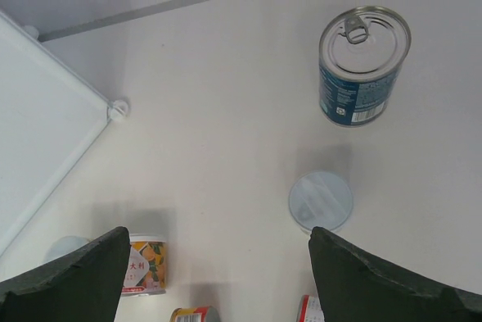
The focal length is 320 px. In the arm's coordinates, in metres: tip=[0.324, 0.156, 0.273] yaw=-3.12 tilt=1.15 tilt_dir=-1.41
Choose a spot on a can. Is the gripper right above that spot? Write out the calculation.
Can: at (366, 41)
Going straight down, the gripper lands at: (281, 257)
Gap right in the image ≈ 0.106 m
Gap up in the image ≈ 0.210 m
Image right, in the arm's axes = (cos(yaw), sin(yaw)) = (cos(-3.12), sin(-3.12)) = (-1.000, -0.022)
Image up, in the arm's axes = (-sin(yaw), cos(yaw)) = (0.022, -1.000)
Move = gap right × image right + gap up × image up = 0.106 × (-1.000, -0.022) + 0.210 × (0.022, -1.000) = (-0.101, -0.212) m
Goal = tip + move = (0.324, 0.156) + (-0.101, -0.212) = (0.223, -0.056) m
Distance to move = √((-0.101)² + (-0.212)²) = 0.235 m
Lined up (within 0.02 m)? 0.235 ≥ 0.02, so no
